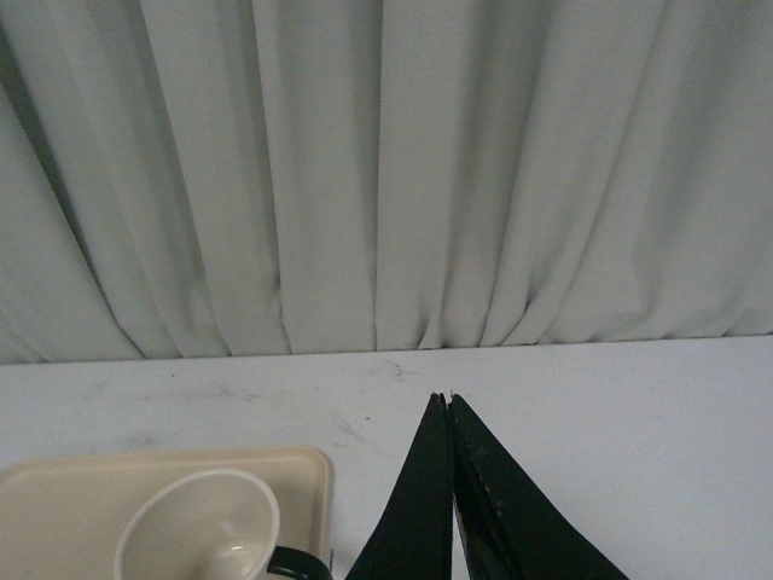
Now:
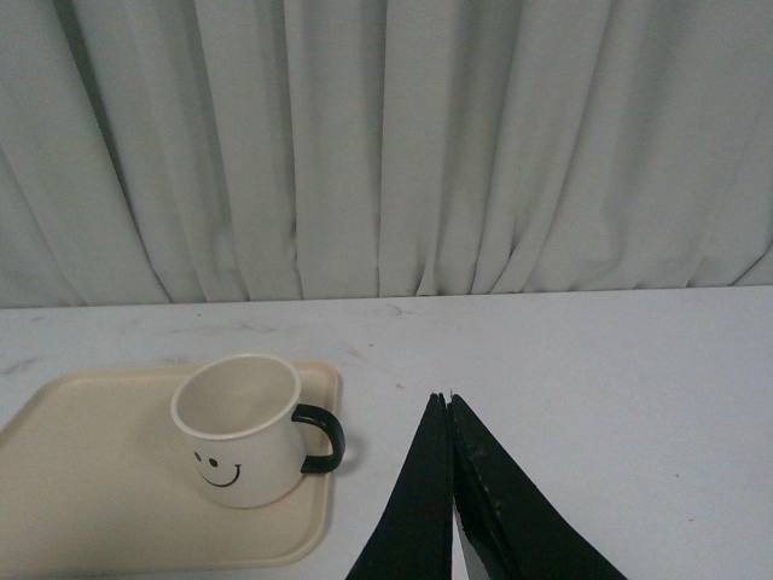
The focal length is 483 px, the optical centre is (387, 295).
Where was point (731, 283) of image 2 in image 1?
[769, 331]
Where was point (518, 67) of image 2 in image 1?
[541, 104]
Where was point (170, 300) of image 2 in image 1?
[142, 355]
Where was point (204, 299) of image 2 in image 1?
[180, 354]
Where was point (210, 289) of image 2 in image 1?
[186, 346]
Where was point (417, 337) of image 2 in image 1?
[420, 406]
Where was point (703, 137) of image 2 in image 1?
[755, 180]
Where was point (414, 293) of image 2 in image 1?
[416, 346]
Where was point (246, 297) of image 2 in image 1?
[228, 352]
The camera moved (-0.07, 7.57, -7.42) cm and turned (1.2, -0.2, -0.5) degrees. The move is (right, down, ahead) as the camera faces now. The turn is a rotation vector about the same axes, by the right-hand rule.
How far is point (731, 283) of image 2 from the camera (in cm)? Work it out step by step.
In image 1: (769, 331)
Lens distortion: small
Without the rotation = (769, 331) rotated by (-1.2, 0.2, 0.5) degrees = (772, 345)
Shift in y = 345 - 283 = 62 px
Pixels from centre = 345 - 295 = 50 px
Depth = (focal length * move down - pixels from centre * move ahead) / shift = (483 * 7.57 - 50 * (-7.42)) / 62 = (3656.31 - (-371)) / 62 = 4027.31 / 62 = 65.0 cm
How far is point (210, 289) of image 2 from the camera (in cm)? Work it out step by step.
In image 1: (186, 346)
Lens distortion: small
Without the rotation = (186, 346) rotated by (-1.2, 0.2, 0.5) degrees = (187, 354)
Shift in y = 354 - 289 = 65 px
Pixels from centre = 354 - 295 = 59 px
Depth = (focal length * move down - pixels from centre * move ahead) / shift = (483 * 7.57 - 59 * (-7.42)) / 65 = (3656.31 - (-437.78)) / 65 = 4094.09 / 65 = 63.0 cm
